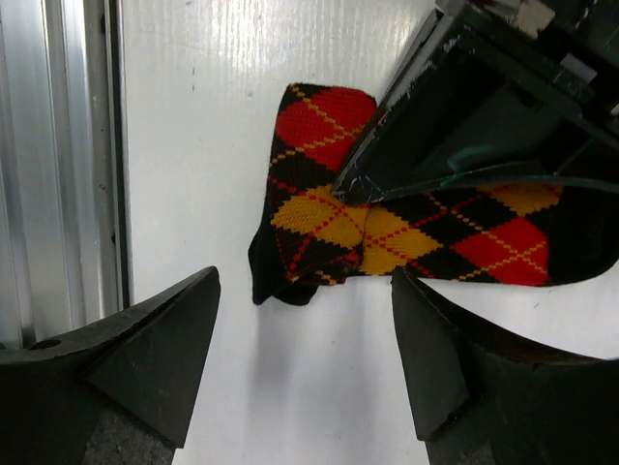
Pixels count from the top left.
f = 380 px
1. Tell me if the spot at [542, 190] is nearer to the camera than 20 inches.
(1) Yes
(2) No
1
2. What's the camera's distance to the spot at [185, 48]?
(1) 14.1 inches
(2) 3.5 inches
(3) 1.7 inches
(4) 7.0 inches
4
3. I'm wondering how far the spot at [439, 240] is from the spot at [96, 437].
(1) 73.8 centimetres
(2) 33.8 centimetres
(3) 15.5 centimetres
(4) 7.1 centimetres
3
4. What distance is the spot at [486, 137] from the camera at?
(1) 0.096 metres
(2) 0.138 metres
2
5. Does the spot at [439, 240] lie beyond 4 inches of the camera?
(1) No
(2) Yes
2
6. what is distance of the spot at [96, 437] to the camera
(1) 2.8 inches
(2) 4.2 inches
1
